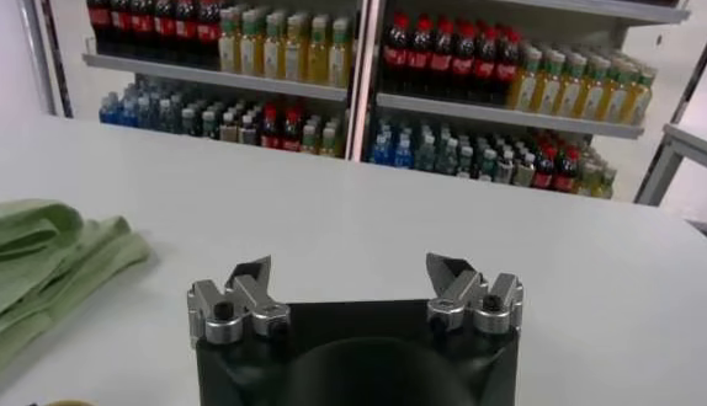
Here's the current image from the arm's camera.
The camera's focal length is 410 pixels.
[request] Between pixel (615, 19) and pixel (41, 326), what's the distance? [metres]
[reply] 1.839 m.
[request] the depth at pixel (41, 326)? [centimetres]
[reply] 26.7 cm.
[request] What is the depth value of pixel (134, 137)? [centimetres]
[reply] 57.3 cm.
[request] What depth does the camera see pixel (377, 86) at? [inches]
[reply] 50.3 in.
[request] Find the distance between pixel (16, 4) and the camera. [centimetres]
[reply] 193.4 cm.
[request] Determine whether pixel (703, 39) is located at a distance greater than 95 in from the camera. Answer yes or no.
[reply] No.
